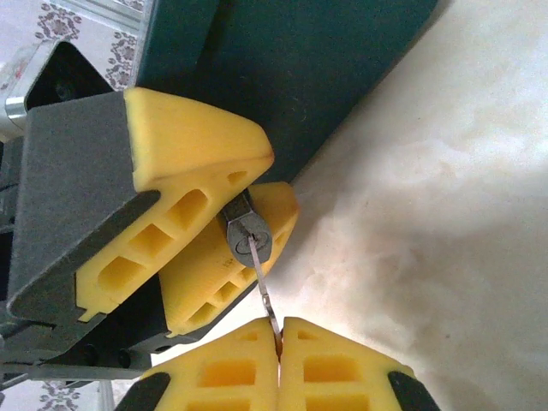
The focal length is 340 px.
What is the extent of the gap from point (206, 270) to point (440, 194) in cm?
7.3

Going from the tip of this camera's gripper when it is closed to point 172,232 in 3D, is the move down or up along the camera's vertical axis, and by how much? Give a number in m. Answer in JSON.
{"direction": "up", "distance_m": 0.029}

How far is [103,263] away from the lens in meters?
0.08

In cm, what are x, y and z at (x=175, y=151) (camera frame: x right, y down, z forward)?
(-2.4, -1.4, 8.0)

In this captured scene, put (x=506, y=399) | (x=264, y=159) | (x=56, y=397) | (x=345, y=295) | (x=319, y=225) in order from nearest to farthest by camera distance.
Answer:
(x=506, y=399) → (x=264, y=159) → (x=345, y=295) → (x=319, y=225) → (x=56, y=397)

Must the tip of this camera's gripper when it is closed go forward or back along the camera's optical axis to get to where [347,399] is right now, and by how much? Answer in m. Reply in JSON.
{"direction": "back", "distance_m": 0.035}

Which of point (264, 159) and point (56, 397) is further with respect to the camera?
point (56, 397)

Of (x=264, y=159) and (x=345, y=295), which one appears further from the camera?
(x=345, y=295)

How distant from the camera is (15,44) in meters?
0.65

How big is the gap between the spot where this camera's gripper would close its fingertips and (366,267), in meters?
0.04

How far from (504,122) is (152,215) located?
89mm

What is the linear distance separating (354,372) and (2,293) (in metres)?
0.09

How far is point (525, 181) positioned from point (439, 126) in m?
0.03

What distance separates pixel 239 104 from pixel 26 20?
791mm

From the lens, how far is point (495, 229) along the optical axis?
0.263ft

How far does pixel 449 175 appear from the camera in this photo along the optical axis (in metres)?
0.09

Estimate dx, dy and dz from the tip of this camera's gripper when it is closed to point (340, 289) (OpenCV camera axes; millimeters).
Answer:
(24, -6, 30)

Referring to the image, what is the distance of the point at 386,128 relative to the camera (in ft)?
0.39

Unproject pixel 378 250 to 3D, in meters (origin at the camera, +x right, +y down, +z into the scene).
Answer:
(0.034, 0.014, 0.111)

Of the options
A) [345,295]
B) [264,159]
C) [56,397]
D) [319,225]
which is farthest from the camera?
[56,397]

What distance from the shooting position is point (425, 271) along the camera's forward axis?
0.309 feet

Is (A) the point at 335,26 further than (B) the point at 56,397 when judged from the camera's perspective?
No

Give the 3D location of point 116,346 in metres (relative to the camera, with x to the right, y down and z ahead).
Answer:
(-0.051, 0.045, 0.109)

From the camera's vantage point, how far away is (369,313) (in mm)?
109

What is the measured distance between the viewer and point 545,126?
7.5 centimetres

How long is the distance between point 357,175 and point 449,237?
4.4cm

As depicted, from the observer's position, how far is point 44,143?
0.09 metres
